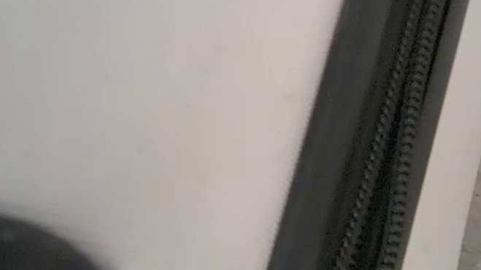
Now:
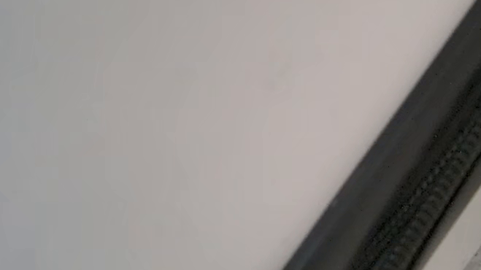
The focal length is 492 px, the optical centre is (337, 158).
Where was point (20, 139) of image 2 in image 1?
out of view
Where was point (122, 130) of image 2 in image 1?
out of view
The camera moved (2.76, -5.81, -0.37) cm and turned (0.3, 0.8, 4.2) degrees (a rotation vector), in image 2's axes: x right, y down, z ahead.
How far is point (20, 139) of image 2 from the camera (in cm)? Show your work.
In image 1: out of view, so can't triangulate
Estimated depth: about 5.9 cm
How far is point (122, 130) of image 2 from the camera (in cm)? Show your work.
In image 1: out of view, so can't triangulate
Estimated depth: about 6.1 cm
